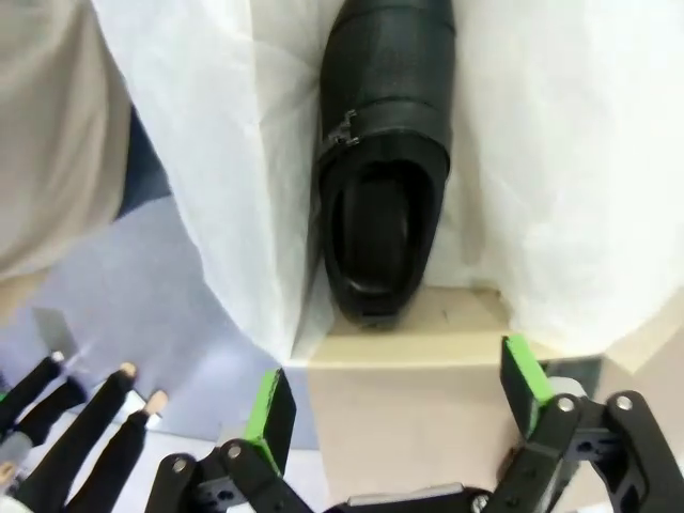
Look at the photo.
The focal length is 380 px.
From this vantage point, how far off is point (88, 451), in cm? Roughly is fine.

Close to 122 centimetres.

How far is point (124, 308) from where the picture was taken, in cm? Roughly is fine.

Looks like 148 centimetres.

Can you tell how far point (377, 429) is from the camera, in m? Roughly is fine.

Around 0.41 metres.

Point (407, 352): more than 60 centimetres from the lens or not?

no

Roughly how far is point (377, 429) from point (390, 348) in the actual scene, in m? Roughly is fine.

Close to 0.20 metres.

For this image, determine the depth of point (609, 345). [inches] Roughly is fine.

Somewhere near 9 inches.

